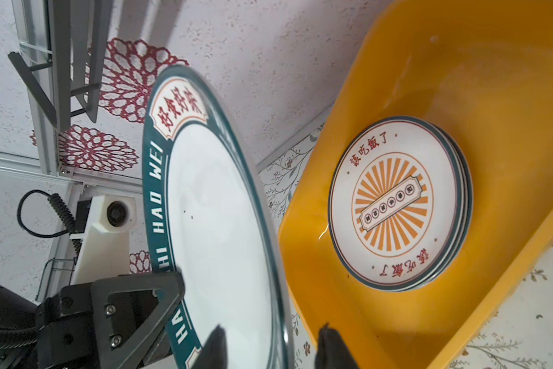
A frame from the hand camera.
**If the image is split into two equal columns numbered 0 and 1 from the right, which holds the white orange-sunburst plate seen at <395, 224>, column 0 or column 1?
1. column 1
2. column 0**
2

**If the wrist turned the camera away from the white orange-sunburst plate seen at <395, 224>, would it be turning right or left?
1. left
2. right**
1

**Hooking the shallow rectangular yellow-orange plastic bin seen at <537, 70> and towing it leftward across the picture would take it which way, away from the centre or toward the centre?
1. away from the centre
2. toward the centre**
2

